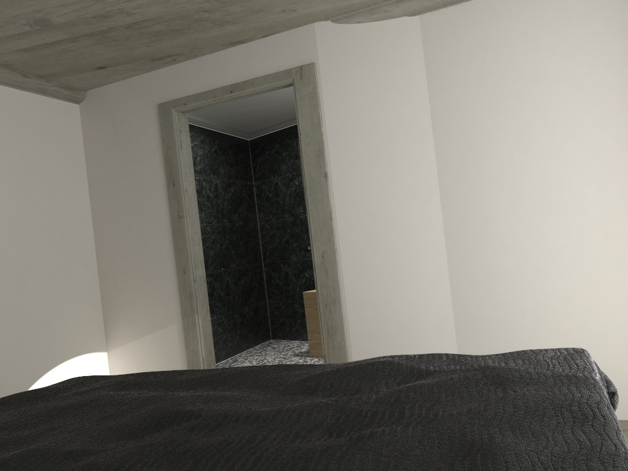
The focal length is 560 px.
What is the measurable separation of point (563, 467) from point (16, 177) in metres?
4.60

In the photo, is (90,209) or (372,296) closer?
(372,296)

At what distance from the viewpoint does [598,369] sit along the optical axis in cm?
181

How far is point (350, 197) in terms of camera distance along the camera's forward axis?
154 inches

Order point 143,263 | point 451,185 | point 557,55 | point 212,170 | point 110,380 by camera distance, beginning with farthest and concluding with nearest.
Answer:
point 212,170, point 143,263, point 451,185, point 557,55, point 110,380

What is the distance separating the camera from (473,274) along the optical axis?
141 inches

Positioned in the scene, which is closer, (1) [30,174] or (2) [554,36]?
(2) [554,36]

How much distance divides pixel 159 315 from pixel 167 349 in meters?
0.28

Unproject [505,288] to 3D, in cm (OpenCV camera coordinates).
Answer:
(122, 34, 348)

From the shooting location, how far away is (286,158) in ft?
24.6

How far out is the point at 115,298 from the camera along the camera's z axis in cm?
516

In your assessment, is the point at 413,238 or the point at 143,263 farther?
the point at 143,263

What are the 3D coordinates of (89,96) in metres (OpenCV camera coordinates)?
(-1.91, -1.20, 5.21)

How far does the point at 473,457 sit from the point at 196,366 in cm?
386

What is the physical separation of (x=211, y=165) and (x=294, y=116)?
1174 millimetres

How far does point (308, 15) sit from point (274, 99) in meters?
2.29

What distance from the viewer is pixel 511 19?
3.38m

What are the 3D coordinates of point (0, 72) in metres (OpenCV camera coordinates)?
(-2.25, -1.19, 4.49)

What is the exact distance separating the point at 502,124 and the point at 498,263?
88 cm

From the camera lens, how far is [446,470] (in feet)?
3.50

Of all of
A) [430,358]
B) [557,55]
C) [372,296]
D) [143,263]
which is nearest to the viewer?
[430,358]

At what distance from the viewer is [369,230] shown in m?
3.88

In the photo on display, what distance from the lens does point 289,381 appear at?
198 centimetres
